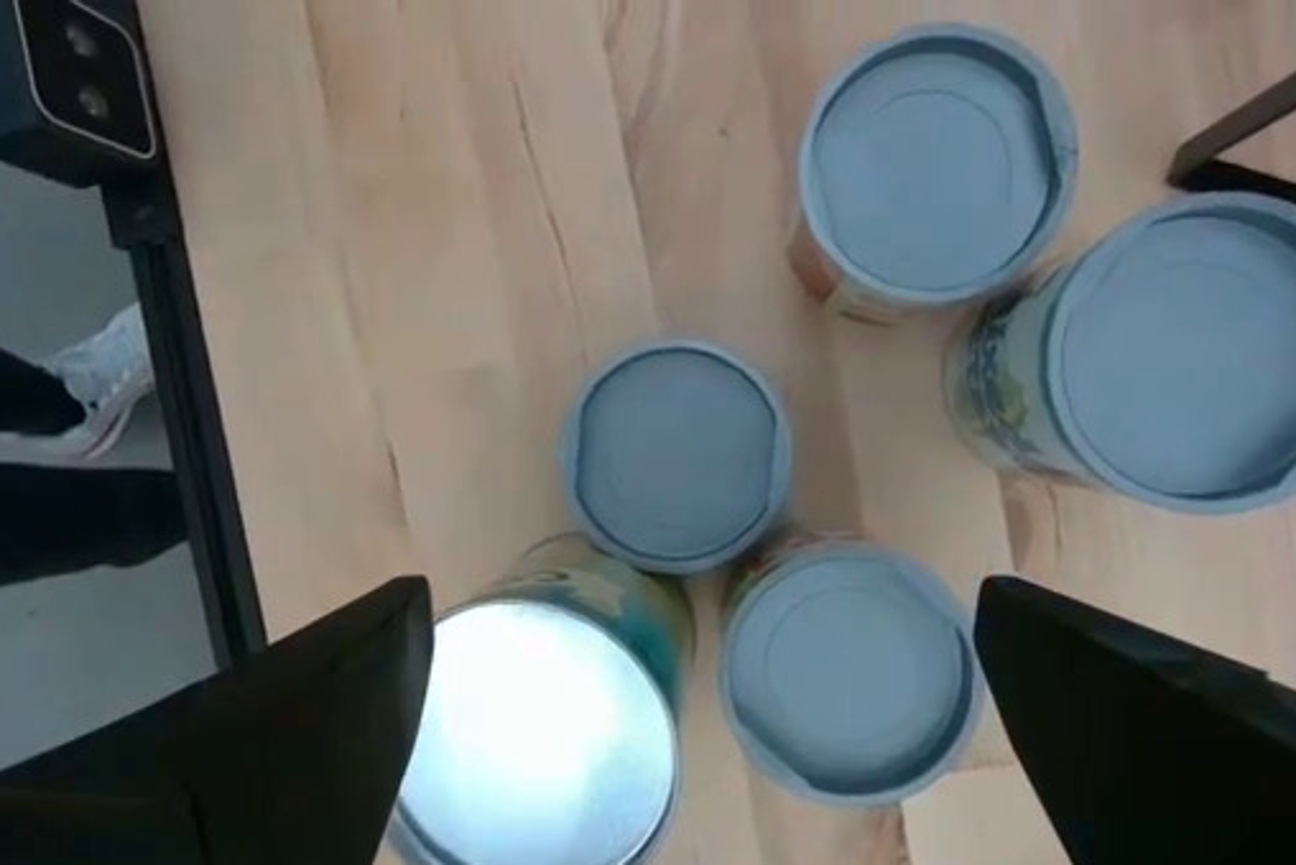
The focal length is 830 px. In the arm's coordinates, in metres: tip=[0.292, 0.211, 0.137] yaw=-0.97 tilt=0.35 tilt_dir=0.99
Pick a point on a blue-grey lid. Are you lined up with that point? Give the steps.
Blue-grey lid: pixel (677, 442)
Spot straight below the gripper: (738, 518)
Gap right in the picture ~ -0.017 m
Gap up in the picture ~ 0.020 m
Picture right, in the arm's axes = (cos(yaw), sin(yaw)) = (cos(-0.97), sin(-0.97)) = (0.565, -0.825)
Picture up, in the arm's axes = (-sin(yaw), cos(yaw)) = (0.825, 0.565)
Move = gap right * picture right + gap up * picture up = -0.017 * (0.565, -0.825) + 0.020 * (0.825, 0.565) = (0.007, 0.025) m
Target = tip + move = (0.292, 0.211) + (0.007, 0.025) = (0.299, 0.236) m
Distance to move = sqrt(0.007**2 + 0.025**2) = 0.026 m
Lined up (within 0.02 m)? 0.026 >= 0.02, so no
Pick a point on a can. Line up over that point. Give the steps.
Can: pixel (1169, 381)
Spot straight below the gripper: (738, 518)
Gap right in the picture ~ 0.091 m
Gap up in the picture ~ 0.035 m
Picture right, in the arm's axes = (cos(yaw), sin(yaw)) = (cos(-0.97), sin(-0.97)) = (0.565, -0.825)
Picture up, in the arm's axes = (-sin(yaw), cos(yaw)) = (0.825, 0.565)
Move = gap right * picture right + gap up * picture up = 0.091 * (0.565, -0.825) + 0.035 * (0.825, 0.565) = (0.080, -0.055) m
Target = tip + move = (0.292, 0.211) + (0.080, -0.055) = (0.372, 0.156) m
Distance to move = sqrt(0.080**2 + (-0.055)**2) = 0.097 m
Already lined up (within 0.02 m)? 0.097 >= 0.02, so no
